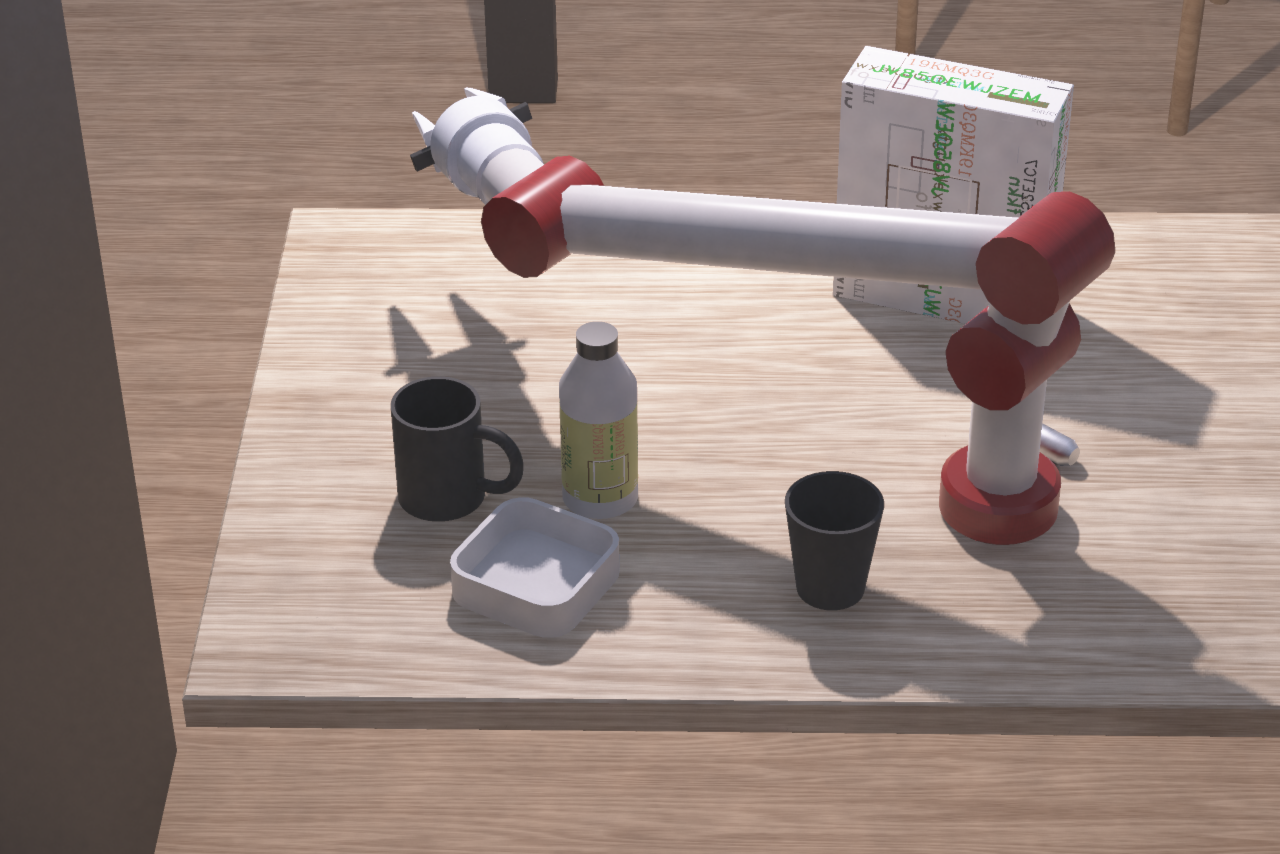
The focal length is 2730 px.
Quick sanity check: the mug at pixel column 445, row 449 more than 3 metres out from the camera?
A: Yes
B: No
B
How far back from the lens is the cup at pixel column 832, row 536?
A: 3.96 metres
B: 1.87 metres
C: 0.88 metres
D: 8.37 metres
B
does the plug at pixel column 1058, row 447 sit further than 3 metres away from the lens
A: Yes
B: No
B
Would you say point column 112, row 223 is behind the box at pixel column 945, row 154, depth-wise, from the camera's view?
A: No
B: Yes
B
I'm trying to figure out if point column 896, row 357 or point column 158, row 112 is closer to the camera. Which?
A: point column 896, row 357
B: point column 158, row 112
A
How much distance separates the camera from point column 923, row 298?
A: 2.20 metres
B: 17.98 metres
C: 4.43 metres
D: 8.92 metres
A
